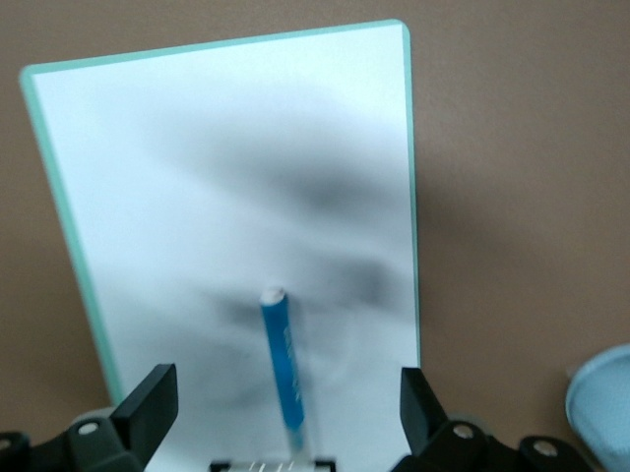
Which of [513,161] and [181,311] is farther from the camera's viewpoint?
[181,311]

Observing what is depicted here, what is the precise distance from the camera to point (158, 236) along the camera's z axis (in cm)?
24.1

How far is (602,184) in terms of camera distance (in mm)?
218

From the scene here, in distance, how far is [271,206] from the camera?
231 millimetres

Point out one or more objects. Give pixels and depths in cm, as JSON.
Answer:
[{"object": "blue marker", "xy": [281, 366], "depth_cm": 24.6}]

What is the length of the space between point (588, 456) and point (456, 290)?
16.2 cm

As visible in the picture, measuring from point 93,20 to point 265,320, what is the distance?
0.651ft

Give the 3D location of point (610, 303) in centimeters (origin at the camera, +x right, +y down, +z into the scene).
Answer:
(18.4, 4.1, 23.6)

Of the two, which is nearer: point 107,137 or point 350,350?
point 107,137

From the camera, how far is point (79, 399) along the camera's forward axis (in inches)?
11.08

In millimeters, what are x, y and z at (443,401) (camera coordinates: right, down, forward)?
(87, 114, 263)

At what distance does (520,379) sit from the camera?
0.834ft

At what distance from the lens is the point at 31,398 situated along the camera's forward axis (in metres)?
0.284

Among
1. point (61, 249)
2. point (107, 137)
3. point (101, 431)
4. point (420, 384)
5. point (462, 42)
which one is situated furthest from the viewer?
point (61, 249)

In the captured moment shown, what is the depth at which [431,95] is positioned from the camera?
0.692 feet

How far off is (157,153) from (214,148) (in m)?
0.035

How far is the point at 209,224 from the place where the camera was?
23.7cm

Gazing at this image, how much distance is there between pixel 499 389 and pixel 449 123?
181mm
